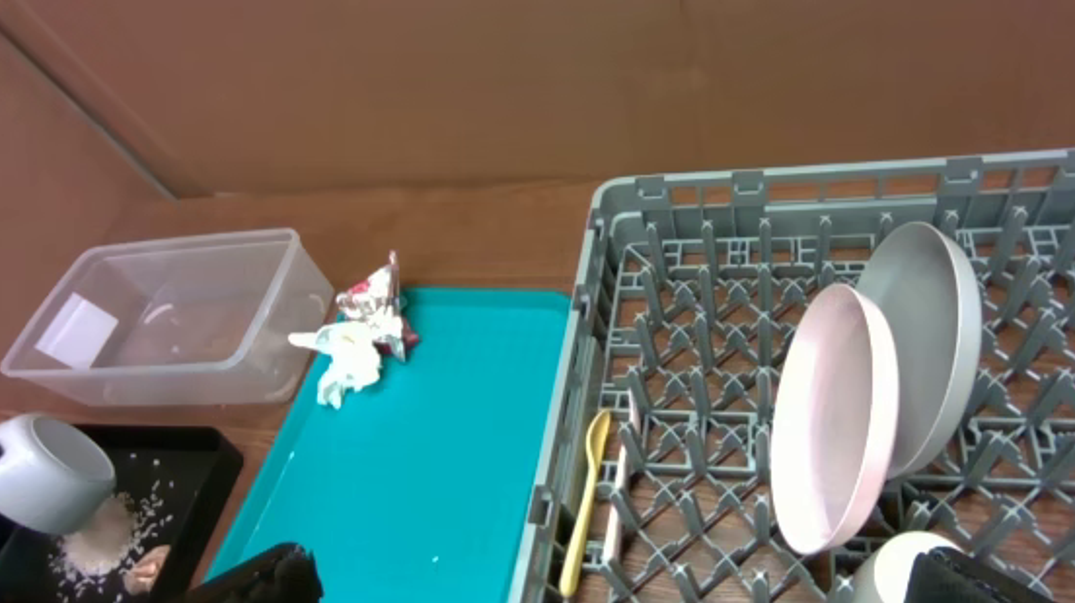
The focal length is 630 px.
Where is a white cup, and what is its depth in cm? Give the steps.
Position in the image: (53, 465)
Edges: (54, 419), (54, 533)
Span in the image = 533 - 419 = 114 px
Physical span ≈ 10.3 cm
Depth = focal length · physical span / span in the image = 630 · 10.3 / 114 = 56.9 cm
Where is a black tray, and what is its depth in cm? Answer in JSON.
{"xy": [199, 458], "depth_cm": 67.9}
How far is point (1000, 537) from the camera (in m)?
0.451
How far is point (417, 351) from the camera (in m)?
0.700
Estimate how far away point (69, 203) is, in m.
0.918
